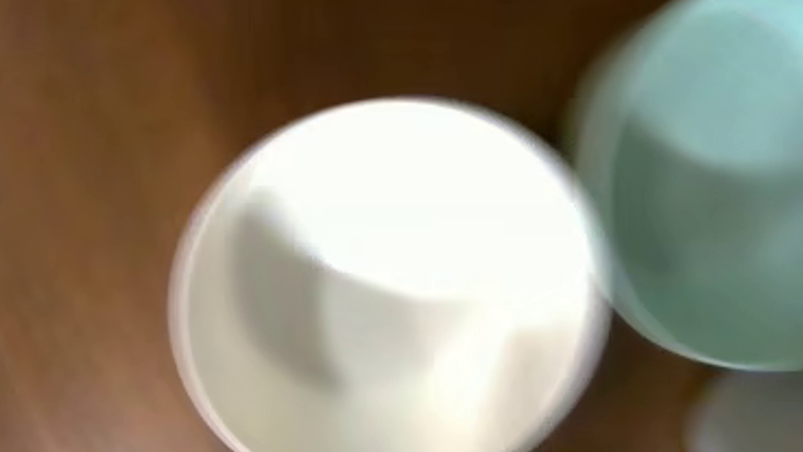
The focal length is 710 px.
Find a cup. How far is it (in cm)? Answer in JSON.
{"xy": [389, 315], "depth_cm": 25.2}
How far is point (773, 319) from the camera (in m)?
0.23
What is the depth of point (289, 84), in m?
0.23
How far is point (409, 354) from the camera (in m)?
0.26
